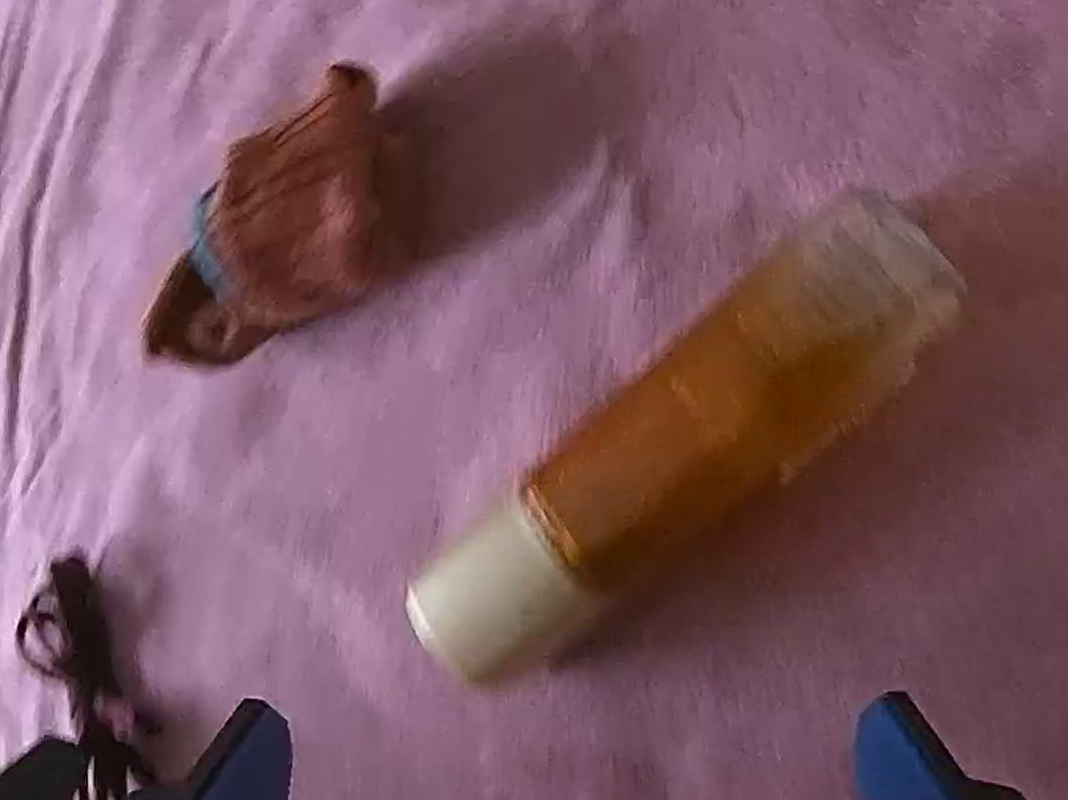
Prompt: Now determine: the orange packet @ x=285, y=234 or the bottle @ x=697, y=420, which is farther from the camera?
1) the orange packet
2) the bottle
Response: 1

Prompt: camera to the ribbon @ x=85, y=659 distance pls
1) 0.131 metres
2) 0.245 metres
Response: 2

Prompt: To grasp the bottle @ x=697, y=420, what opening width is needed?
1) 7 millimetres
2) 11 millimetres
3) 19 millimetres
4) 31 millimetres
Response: 4

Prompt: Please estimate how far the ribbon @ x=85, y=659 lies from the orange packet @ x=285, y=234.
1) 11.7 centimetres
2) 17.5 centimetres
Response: 2

